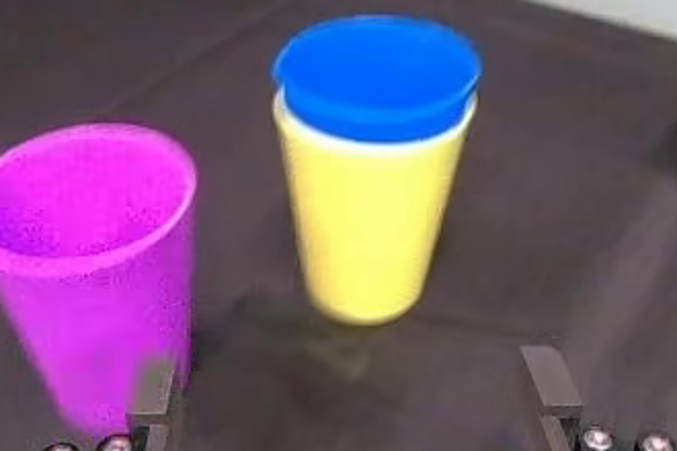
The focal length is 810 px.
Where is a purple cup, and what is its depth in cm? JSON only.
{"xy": [87, 267], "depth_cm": 20.3}
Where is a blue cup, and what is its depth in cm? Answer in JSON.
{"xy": [376, 78], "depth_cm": 28.5}
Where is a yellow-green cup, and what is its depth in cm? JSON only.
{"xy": [370, 224], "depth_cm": 25.6}
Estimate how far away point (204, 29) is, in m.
0.49
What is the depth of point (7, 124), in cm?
40.6
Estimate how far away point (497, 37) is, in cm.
47.3
